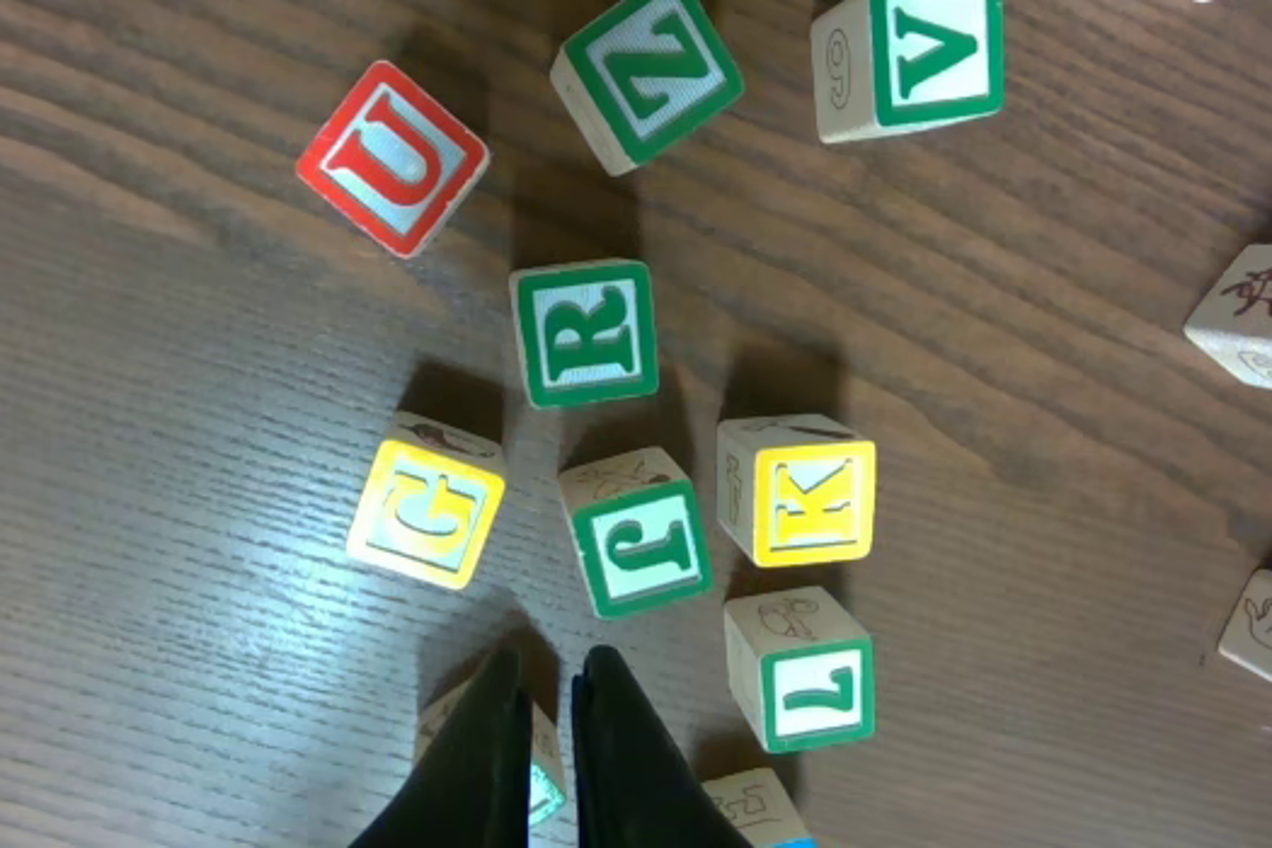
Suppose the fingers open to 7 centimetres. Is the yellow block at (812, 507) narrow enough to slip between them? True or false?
true
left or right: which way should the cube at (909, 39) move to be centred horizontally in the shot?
left
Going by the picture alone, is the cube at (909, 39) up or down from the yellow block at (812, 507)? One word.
up
